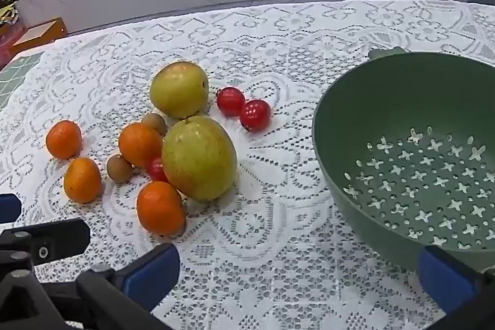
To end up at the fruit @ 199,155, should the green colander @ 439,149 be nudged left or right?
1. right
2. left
2
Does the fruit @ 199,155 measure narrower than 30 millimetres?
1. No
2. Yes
1
